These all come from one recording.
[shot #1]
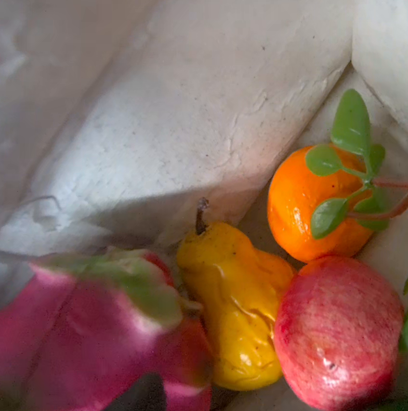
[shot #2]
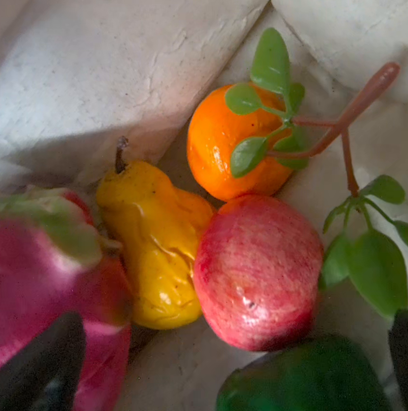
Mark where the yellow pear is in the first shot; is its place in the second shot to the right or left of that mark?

Left

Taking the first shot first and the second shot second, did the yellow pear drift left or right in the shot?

Left

